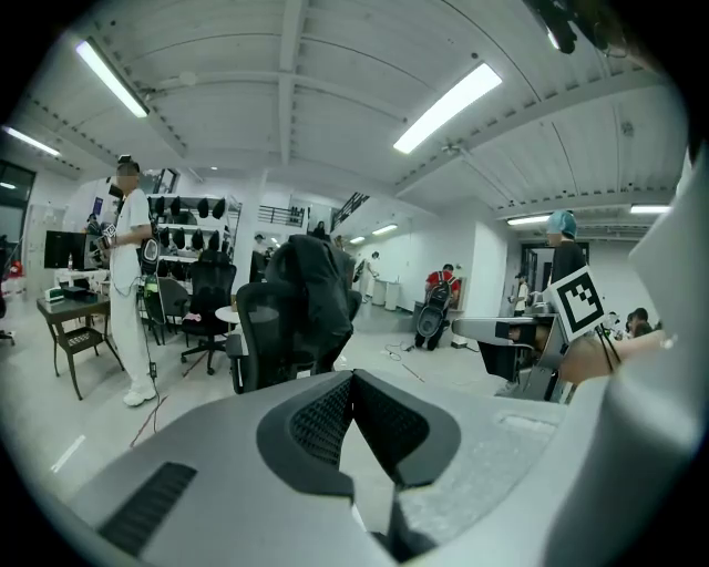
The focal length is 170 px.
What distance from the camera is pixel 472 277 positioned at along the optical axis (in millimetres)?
2700

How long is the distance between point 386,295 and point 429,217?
2334mm

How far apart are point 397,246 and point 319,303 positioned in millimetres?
4599

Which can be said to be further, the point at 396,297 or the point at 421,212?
the point at 396,297

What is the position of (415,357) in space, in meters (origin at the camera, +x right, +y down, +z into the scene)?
(0.961, 1.100, 2.359)

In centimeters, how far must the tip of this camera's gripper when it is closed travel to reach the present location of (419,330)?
288.5

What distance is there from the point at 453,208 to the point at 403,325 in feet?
8.952

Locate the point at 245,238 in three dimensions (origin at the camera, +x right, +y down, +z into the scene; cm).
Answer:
(-163.0, -71.1, 223.4)

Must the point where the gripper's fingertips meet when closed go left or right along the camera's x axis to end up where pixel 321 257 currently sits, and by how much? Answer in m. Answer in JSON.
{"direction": "left", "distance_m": 0.104}

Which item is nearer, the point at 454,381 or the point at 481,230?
the point at 454,381

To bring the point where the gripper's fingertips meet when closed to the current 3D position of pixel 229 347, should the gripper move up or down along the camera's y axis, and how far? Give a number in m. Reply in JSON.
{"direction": "down", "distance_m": 0.265}

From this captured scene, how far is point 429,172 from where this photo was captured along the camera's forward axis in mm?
2053

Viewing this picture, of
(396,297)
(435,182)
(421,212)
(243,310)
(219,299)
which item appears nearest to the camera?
(243,310)

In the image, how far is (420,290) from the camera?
12.594 ft

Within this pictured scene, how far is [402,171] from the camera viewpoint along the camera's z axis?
7.824 ft

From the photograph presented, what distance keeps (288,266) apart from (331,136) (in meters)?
2.316

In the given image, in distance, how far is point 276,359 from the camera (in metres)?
0.645

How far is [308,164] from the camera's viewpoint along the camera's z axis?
2414 mm

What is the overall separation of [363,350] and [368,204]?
3396 mm

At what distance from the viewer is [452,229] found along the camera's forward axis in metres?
3.072

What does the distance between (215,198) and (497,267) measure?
5.167 metres

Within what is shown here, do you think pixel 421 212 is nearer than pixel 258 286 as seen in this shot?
No

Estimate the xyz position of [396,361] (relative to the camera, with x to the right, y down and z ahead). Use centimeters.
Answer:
(60.0, 106.8, 218.6)

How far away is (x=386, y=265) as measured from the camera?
5127 mm

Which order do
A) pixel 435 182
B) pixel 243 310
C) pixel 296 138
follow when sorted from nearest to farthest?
pixel 243 310, pixel 296 138, pixel 435 182

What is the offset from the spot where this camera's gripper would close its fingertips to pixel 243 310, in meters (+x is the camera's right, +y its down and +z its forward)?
(-0.376, 0.031, 0.390)

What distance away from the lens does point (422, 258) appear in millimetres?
3827
